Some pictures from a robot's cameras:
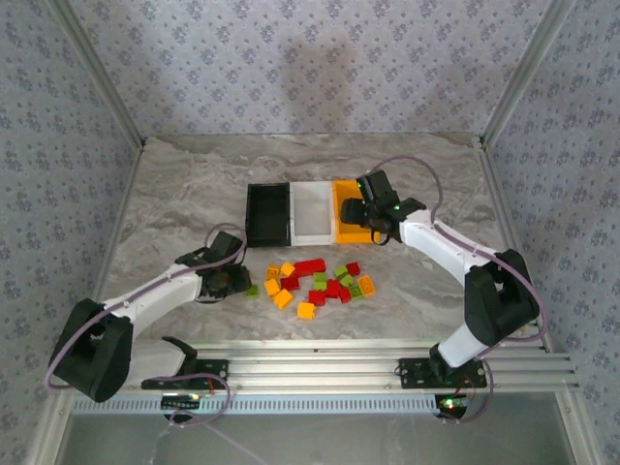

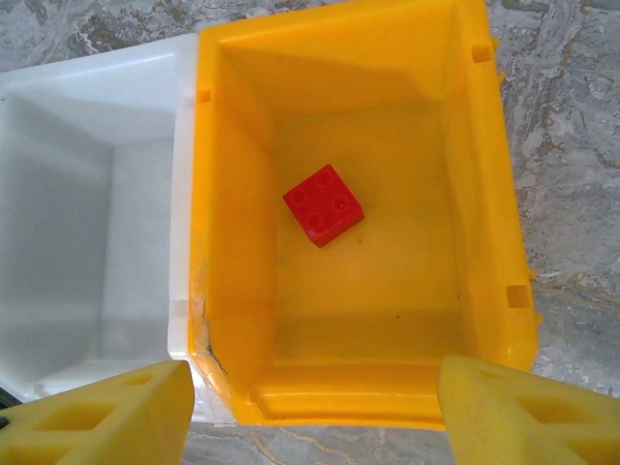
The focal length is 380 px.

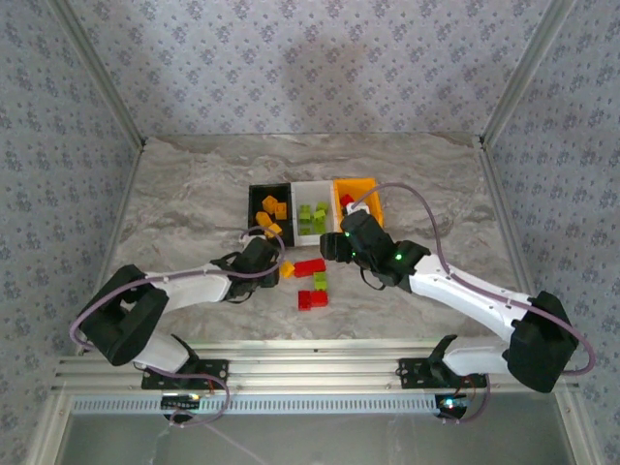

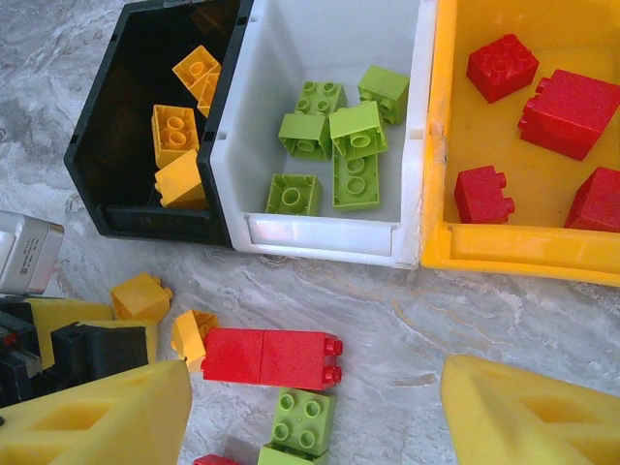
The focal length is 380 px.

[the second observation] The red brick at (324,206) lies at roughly twenty centimetres from the camera.
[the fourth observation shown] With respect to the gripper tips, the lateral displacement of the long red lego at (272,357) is two centimetres to the left.
